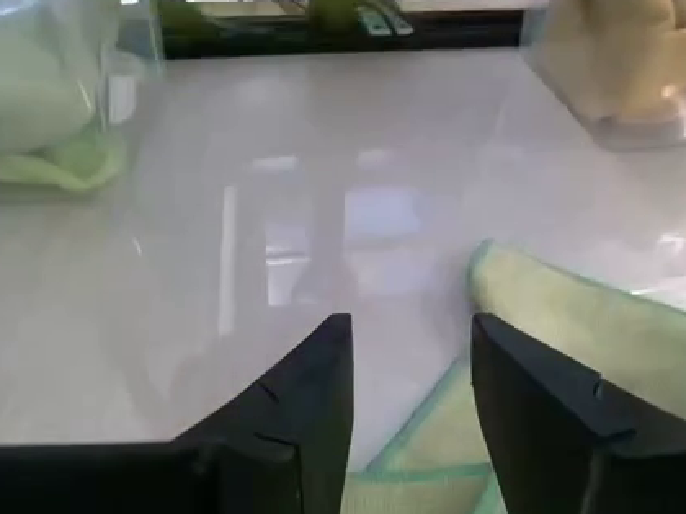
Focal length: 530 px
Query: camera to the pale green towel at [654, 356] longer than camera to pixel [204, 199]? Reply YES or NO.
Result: NO
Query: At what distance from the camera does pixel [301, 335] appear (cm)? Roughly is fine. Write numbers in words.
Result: thirty-one centimetres
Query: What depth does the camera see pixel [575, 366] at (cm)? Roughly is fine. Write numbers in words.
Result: eight centimetres
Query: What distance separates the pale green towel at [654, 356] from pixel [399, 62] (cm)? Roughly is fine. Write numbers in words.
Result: forty-one centimetres
